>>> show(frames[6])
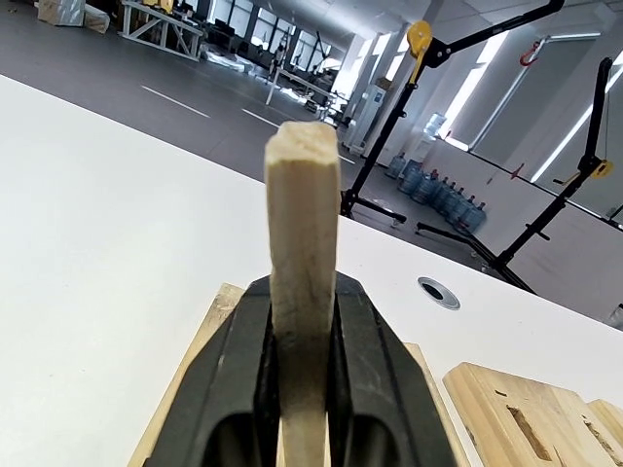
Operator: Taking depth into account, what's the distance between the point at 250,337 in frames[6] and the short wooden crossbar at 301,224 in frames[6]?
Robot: approximately 2.6 centimeters
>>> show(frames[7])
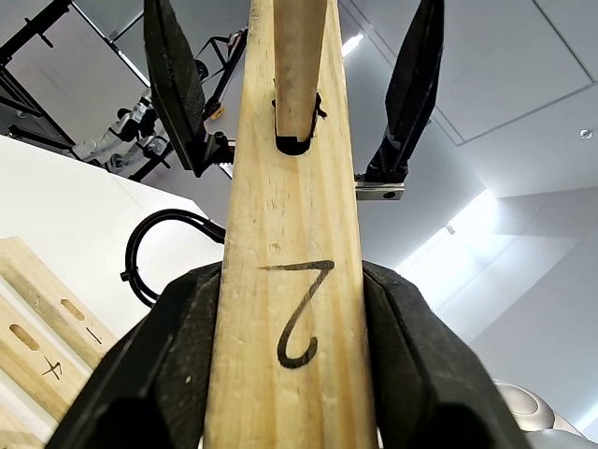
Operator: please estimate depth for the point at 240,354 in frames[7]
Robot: approximately 7.1 centimeters
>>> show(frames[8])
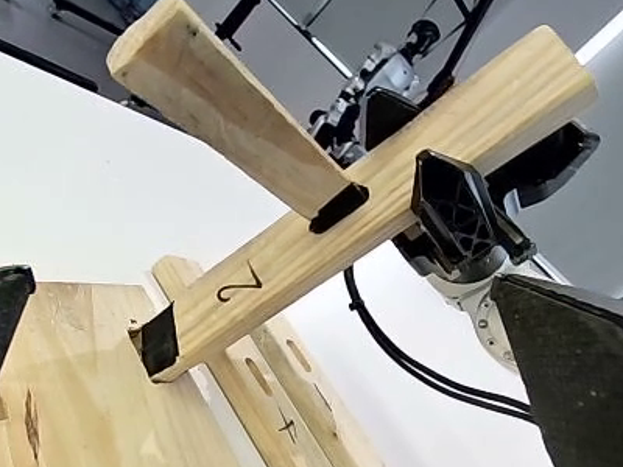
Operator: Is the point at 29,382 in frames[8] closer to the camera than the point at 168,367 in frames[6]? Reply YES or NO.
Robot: NO
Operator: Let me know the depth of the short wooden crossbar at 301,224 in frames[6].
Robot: approximately 5.7 centimeters
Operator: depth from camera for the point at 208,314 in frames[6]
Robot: approximately 17.8 centimeters
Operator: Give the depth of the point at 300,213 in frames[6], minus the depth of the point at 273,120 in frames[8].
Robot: -12.2 centimeters
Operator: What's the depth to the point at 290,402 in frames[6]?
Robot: approximately 7.1 centimeters
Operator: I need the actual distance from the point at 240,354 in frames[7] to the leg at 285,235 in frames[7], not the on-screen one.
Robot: approximately 3.5 centimeters
